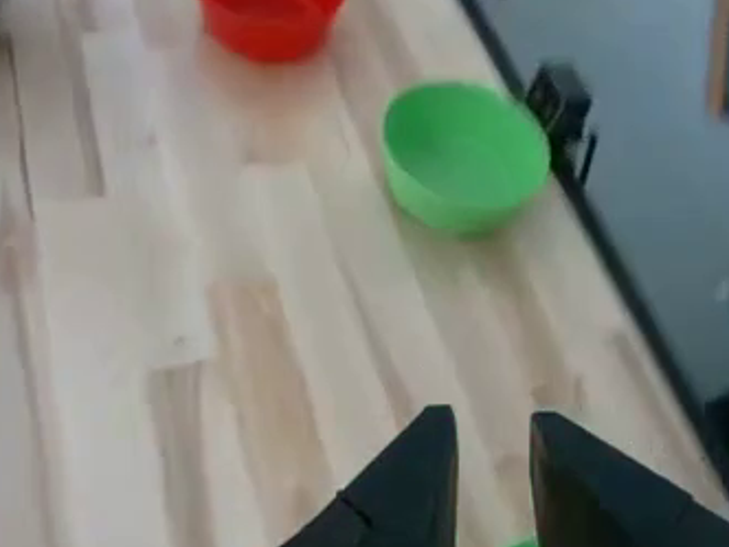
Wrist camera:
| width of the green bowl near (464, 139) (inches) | 4.3 |
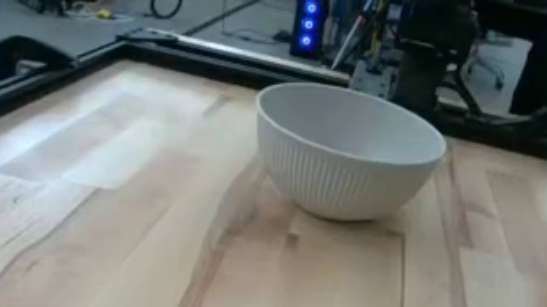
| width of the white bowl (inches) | 4.9 |
